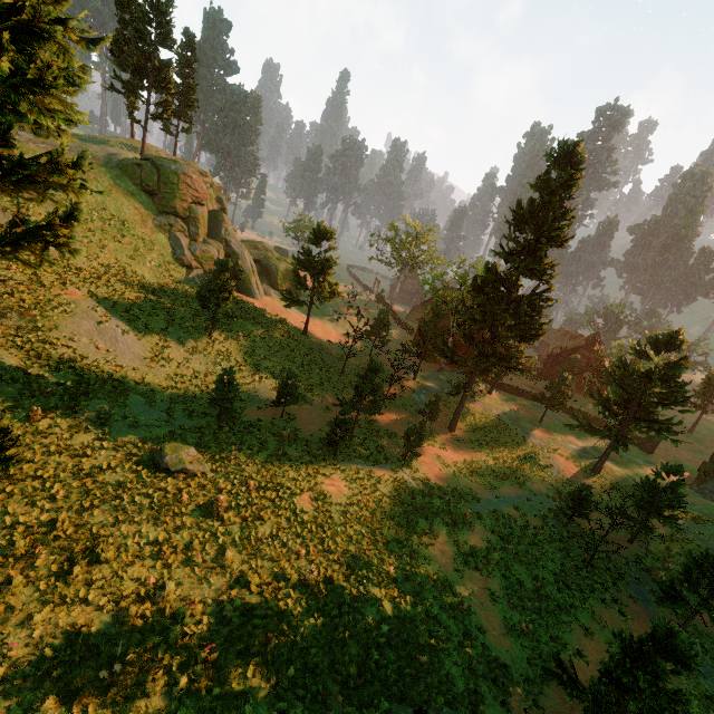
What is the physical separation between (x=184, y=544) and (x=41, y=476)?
17.9ft

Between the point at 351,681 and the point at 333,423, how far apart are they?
42.9ft

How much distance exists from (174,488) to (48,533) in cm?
412

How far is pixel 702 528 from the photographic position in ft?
86.7

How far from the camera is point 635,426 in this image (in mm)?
29797

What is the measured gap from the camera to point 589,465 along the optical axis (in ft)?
110

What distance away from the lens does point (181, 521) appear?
13133 mm

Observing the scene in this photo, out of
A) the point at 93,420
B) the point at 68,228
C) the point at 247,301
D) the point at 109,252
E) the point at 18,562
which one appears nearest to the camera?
the point at 18,562

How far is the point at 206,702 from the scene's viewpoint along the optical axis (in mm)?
8180

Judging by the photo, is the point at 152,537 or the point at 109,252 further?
the point at 109,252

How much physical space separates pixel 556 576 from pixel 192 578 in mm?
18715

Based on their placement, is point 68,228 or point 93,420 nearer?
point 68,228

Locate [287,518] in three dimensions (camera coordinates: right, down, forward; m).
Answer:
(-3.06, 7.07, 15.66)

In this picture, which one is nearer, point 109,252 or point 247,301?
point 109,252

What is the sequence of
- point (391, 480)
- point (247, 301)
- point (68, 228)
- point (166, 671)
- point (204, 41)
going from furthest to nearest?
point (204, 41) > point (247, 301) > point (391, 480) > point (68, 228) > point (166, 671)

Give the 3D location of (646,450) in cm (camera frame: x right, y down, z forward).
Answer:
(3193, 1027, 3938)

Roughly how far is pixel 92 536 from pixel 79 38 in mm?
15048

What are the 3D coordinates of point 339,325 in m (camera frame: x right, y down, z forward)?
(-2.44, -4.49, 50.38)

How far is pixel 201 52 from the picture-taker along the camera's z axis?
77.6 metres

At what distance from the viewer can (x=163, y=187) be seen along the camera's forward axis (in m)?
34.5

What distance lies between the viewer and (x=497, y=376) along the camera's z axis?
40.3 metres

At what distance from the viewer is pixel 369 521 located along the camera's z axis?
1797 cm

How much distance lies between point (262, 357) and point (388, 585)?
66.8ft
